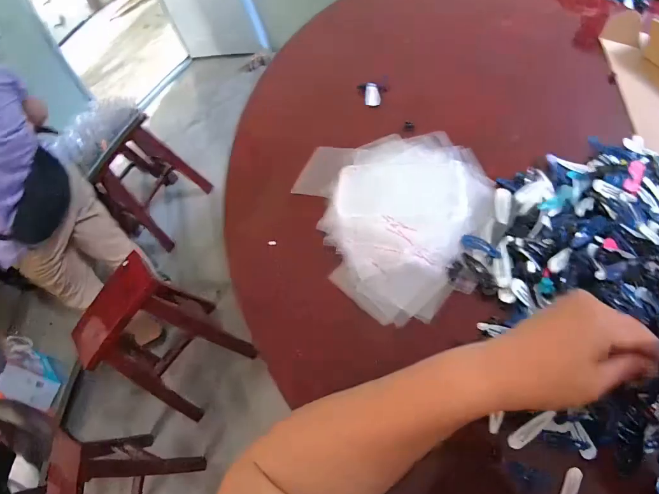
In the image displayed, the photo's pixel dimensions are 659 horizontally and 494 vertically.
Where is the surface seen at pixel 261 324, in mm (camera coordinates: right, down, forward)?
(-74, 79, 404)

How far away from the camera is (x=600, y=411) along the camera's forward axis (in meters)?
0.25

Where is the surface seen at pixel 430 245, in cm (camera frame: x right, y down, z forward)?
(9.8, -0.1, 37.3)

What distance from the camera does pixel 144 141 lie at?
156.2cm

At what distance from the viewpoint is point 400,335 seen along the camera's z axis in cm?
35.1

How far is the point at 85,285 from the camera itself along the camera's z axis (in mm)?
1150

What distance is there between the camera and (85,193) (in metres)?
1.07

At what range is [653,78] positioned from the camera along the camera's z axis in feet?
1.35

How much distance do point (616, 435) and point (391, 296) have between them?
9.67 inches

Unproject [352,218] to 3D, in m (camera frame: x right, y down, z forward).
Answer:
(0.023, -0.030, 0.412)

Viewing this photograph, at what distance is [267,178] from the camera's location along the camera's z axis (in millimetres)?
489

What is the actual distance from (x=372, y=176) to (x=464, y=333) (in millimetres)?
198

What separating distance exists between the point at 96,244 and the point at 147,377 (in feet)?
1.43

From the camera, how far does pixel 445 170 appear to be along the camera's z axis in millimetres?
412

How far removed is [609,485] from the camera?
0.726 feet
